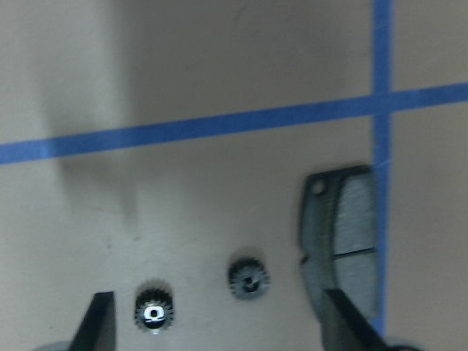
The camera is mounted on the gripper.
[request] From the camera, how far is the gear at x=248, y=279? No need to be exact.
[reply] 23 centimetres or so.
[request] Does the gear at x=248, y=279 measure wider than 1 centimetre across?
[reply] Yep
